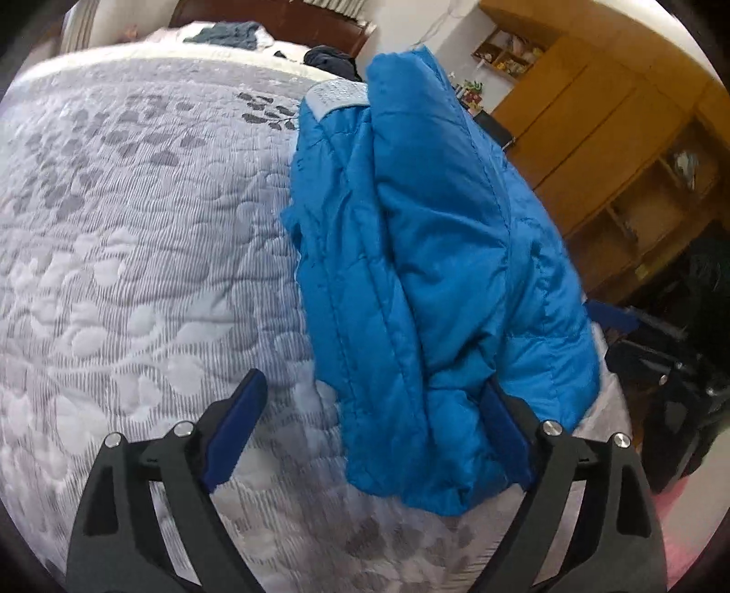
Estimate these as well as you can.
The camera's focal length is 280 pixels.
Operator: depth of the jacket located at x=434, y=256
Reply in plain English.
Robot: About 99 mm.
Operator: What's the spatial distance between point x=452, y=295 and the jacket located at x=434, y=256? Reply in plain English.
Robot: roughly 16 mm
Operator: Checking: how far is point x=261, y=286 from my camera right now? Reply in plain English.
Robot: Close to 133 mm.
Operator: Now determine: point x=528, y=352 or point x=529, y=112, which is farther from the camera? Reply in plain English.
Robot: Point x=529, y=112 lies farther out.
